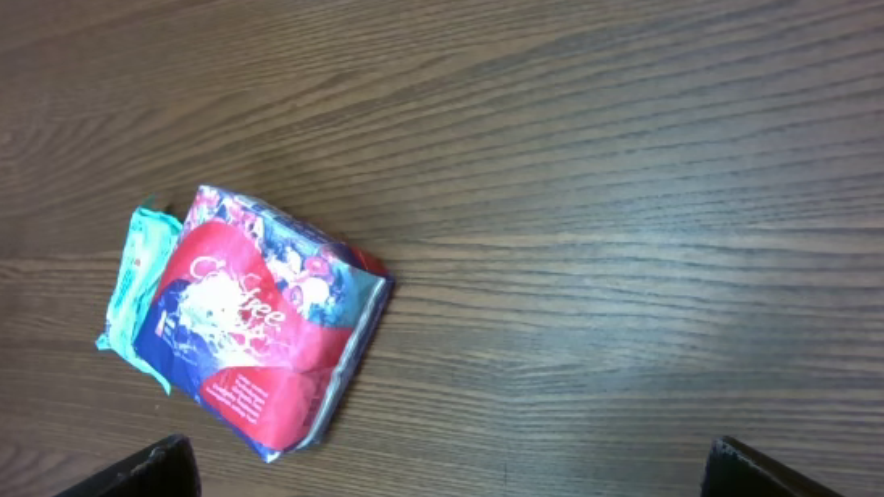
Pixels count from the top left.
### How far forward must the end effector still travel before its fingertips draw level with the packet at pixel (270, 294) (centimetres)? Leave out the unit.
19

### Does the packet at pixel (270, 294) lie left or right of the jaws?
left

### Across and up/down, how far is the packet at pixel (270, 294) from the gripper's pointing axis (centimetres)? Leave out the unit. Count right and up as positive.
[-10, -6]

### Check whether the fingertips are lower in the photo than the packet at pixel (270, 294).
yes

